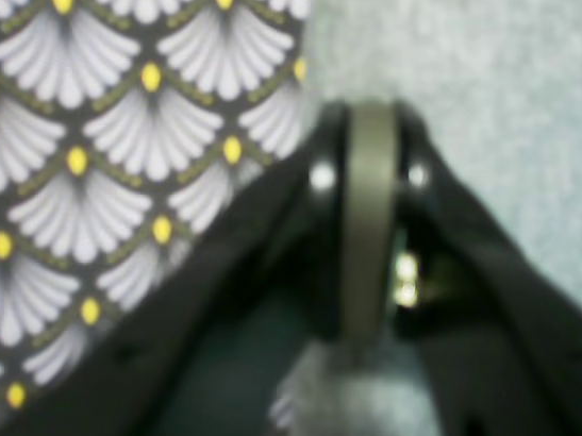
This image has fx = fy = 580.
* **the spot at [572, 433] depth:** 2 inches.
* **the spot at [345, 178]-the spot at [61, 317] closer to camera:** The spot at [345, 178].
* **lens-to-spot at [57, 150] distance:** 6 inches.
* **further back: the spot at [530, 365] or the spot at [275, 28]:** The spot at [275, 28].
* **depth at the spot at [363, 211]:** 4 inches.
